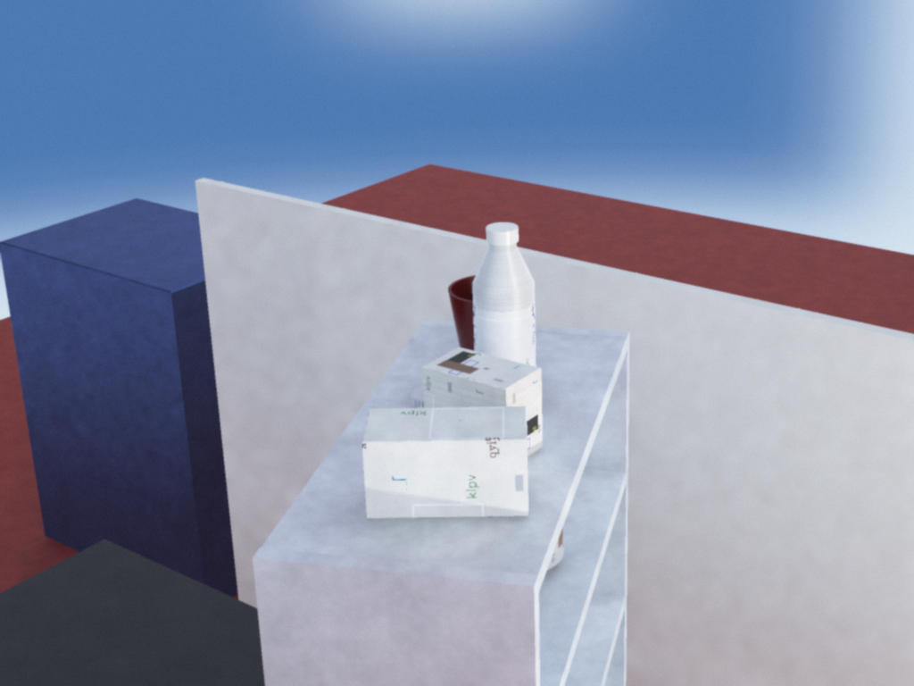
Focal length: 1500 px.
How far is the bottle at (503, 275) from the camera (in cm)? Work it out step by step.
Physical size ≈ 12.8 cm
Opposite edges: (502, 222), (505, 358)
Size in the image = √((505 − 502)² + (358 − 222)²) = 136 px
Distance from the camera = focal length × physical size ÷ size in the image = 1500 × 12.8 ÷ 136 = 141.2 cm
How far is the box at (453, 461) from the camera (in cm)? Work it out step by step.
Physical size ≈ 13.6 cm
Opposite edges: (363, 463), (527, 461)
Size in the image = √((527 − 363)² + (463 − 461)²) = 164 px
Distance from the camera = focal length × physical size ÷ size in the image = 1500 × 13.6 ÷ 164 = 124.4 cm
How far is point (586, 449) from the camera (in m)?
1.38
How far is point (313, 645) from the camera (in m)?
1.23
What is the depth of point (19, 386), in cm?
519.6
